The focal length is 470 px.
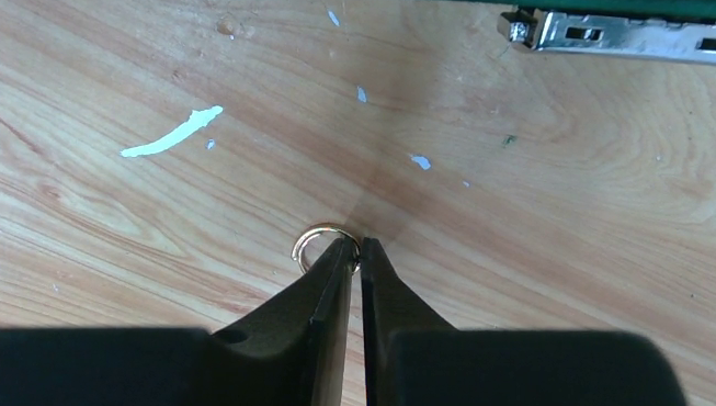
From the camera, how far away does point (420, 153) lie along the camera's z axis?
0.136 meters

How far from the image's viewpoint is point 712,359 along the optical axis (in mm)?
174

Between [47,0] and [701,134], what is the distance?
18.0cm

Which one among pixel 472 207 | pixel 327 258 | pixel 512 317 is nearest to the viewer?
pixel 327 258

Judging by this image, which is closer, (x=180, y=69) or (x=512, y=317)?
(x=180, y=69)

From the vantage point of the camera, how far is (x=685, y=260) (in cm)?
15.3

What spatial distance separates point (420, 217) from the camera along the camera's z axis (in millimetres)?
147

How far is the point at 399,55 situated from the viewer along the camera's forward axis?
0.123 meters

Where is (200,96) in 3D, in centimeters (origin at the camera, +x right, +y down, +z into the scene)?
(-4.3, -2.9, 13.0)

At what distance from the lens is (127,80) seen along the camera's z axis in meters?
0.128

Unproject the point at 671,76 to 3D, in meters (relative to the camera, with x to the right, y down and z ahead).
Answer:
(0.085, -0.034, 0.124)

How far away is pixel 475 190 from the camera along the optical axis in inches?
5.58

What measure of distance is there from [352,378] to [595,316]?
92 mm

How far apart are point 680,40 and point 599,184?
8.3 centimetres

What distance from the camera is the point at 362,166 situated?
5.47 inches

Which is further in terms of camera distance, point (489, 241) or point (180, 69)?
point (489, 241)

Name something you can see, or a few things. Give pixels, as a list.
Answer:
- small gold-coloured ring [321,238]

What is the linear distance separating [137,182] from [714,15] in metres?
0.142
